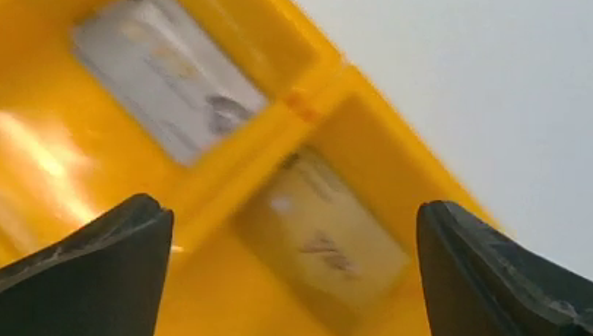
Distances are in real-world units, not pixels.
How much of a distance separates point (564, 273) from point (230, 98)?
0.257m

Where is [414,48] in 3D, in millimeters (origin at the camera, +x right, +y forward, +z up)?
(73, 387, 74)

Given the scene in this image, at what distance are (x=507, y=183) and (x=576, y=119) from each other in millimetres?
75

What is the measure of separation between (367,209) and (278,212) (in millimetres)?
48

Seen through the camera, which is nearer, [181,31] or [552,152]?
[181,31]

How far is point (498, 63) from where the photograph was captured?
40.5 centimetres

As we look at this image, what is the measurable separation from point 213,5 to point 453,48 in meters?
0.168

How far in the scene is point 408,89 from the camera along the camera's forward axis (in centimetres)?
38.0

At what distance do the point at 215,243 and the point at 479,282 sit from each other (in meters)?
0.235

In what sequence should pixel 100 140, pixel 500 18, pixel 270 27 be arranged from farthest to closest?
pixel 500 18, pixel 100 140, pixel 270 27

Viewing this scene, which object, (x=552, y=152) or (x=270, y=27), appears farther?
(x=552, y=152)

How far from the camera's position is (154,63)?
32.5 centimetres

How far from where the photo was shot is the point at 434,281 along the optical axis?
13.3 cm

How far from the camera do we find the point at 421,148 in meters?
0.289

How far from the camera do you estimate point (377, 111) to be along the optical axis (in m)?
0.282

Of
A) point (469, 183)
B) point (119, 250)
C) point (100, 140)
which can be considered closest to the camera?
point (119, 250)

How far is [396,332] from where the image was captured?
1.020 ft

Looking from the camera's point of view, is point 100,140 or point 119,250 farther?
point 100,140

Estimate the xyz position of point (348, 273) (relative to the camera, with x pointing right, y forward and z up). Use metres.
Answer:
(0.028, 0.337, -0.056)

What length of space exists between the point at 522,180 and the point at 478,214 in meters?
0.110

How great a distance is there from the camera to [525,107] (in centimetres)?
40.4

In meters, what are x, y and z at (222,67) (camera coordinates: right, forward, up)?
(-0.039, 0.337, 0.054)

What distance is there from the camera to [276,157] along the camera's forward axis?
263mm
